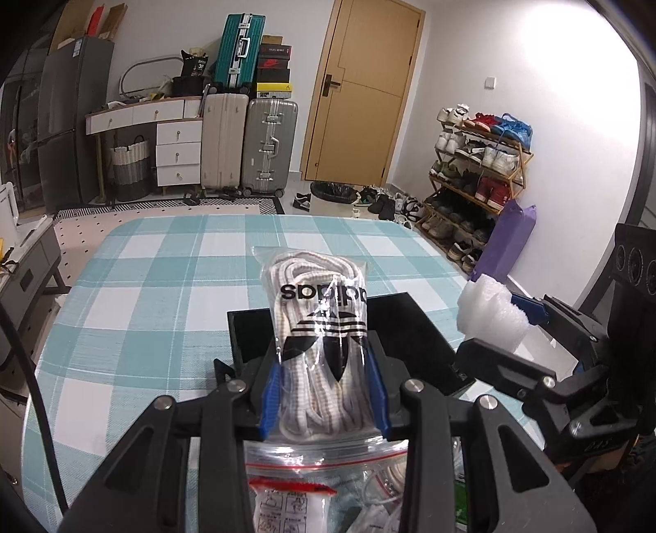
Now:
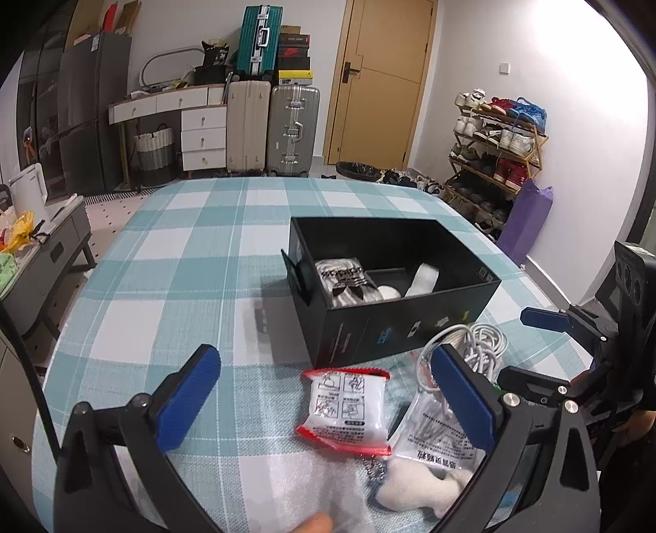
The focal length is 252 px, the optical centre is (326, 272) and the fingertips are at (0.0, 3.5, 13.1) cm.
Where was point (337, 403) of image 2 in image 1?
[279, 522]
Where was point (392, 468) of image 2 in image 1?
out of view
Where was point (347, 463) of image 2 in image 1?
out of view
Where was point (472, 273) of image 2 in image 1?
[443, 363]
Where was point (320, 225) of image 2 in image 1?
[259, 323]
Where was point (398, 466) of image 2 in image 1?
out of view
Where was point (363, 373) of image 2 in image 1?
[307, 490]
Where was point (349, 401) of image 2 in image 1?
[291, 521]
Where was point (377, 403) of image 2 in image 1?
[320, 521]
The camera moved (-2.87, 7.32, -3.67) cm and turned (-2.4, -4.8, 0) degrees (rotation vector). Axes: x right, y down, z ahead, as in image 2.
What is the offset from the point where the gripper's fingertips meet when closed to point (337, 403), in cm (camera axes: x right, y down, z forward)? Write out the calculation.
In image 1: (279, 522)
Lens distortion: too large to triangulate
Depth ≈ 14.5 cm
Right of the camera ≈ 0.7 cm
Down from the camera ≈ 8.3 cm
Offset = (right, down, depth) - fingertips = (0.7, 8.3, 14.5) - (0.0, 3.5, 13.1) = (0.7, 4.8, 1.4) cm
Is that point where the fingertips would close? no
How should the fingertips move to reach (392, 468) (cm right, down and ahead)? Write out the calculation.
In image 1: out of view, so can't triangulate
Depth ≈ 11.8 cm
Right of the camera ≈ 4.1 cm
Down from the camera ≈ 12.2 cm
Offset = (right, down, depth) - fingertips = (4.1, 12.2, 11.8) - (0.0, 3.5, 13.1) = (4.1, 8.7, -1.3) cm
Is that point where the fingertips would close? no
